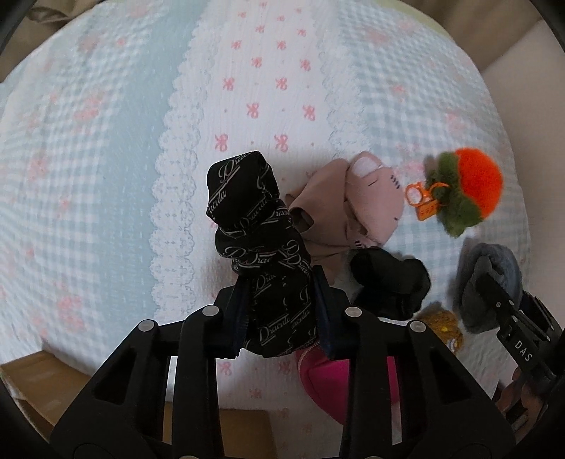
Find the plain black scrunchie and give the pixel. x=388, y=282
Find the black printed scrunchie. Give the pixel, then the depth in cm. x=261, y=232, 9.6 centimeters
